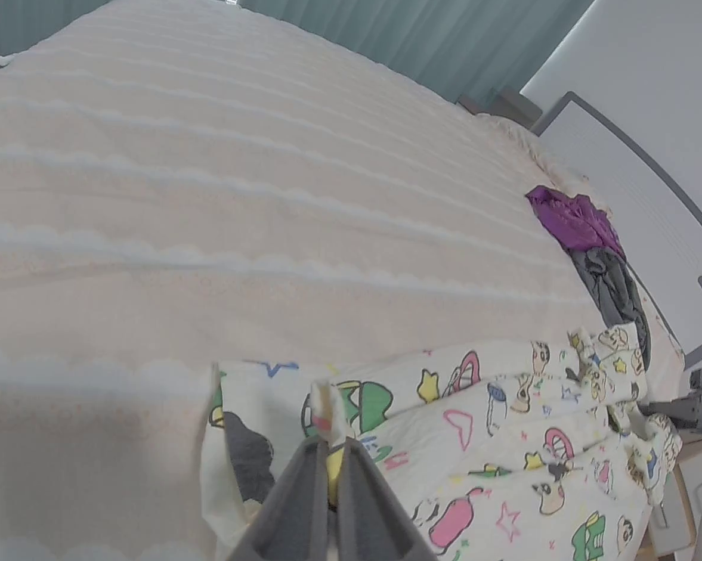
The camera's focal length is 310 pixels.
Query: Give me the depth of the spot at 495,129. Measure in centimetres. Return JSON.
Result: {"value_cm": 136.7}
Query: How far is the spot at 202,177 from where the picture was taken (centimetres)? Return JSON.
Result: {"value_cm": 21.0}
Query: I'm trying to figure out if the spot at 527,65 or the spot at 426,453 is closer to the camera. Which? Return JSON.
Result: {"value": "spot at 426,453"}
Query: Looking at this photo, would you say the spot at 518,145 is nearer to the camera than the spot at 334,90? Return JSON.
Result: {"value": false}
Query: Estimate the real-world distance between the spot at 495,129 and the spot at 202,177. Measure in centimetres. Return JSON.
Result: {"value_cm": 157.3}
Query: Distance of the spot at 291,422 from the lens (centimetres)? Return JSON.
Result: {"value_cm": 12.3}
